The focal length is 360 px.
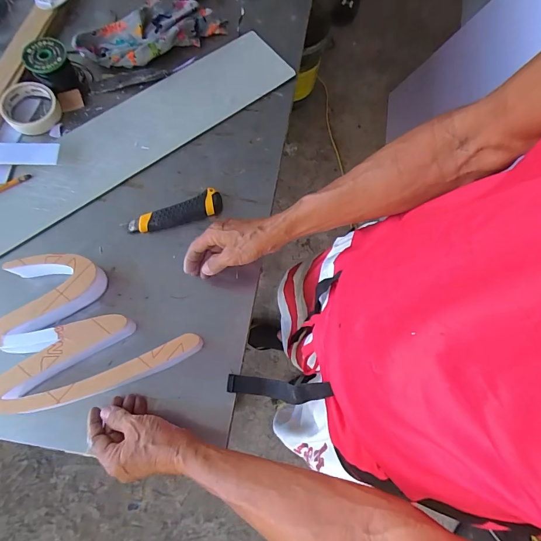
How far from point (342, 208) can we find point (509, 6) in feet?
4.537

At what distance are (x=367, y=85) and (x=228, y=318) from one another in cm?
158.1

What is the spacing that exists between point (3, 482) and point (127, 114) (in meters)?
1.209

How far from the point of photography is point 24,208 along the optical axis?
1.878ft

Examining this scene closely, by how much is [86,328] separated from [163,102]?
419mm

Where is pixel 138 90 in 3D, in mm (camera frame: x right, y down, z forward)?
(-241, -328, 656)

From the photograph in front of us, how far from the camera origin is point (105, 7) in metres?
0.706

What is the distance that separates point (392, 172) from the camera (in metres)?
0.390

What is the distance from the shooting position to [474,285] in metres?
0.219

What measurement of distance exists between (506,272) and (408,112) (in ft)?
5.471

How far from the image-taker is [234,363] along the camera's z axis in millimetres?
531

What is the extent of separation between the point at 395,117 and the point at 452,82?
0.255 metres

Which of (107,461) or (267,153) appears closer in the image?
(107,461)

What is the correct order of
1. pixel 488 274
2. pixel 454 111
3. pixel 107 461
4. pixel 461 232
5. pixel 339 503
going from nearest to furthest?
pixel 488 274
pixel 461 232
pixel 339 503
pixel 454 111
pixel 107 461

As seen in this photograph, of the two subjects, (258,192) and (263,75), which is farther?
(263,75)

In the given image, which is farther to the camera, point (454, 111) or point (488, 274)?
point (454, 111)

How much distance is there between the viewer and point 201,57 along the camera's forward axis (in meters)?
0.693

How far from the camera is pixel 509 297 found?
19.8cm

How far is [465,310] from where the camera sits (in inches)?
8.77

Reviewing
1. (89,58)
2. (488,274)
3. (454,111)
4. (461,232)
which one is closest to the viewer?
(488,274)

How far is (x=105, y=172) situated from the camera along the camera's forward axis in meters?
0.602

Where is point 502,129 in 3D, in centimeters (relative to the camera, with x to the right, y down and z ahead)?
(20.0, -12.1, 30.9)

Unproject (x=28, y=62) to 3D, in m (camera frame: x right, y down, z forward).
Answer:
(-0.400, -0.344, 0.595)
